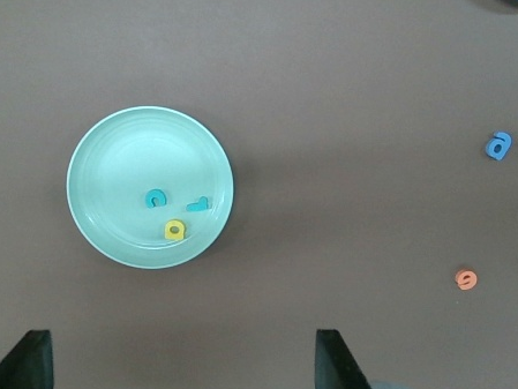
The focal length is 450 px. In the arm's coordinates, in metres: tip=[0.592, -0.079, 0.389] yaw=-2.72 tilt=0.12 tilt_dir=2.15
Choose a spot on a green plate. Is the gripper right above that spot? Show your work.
Green plate: pixel (142, 150)
Spot straight below the gripper: (199, 155)
Gap right in the picture ~ -0.069 m
Gap up in the picture ~ 0.008 m
Picture right, in the arm's axes = (cos(yaw), sin(yaw)) = (cos(-2.72), sin(-2.72)) = (-0.912, -0.409)
Picture up, in the arm's axes = (-sin(yaw), cos(yaw)) = (0.409, -0.912)
Move = gap right * picture right + gap up * picture up = -0.069 * (-0.912, -0.409) + 0.008 * (0.409, -0.912) = (0.066, 0.021) m
Goal = tip + move = (0.592, -0.079) + (0.066, 0.021) = (0.658, -0.058) m
Length of the move = sqrt(0.066**2 + 0.021**2) = 0.069 m
Lined up (within 0.02 m)? 0.069 >= 0.02, so no
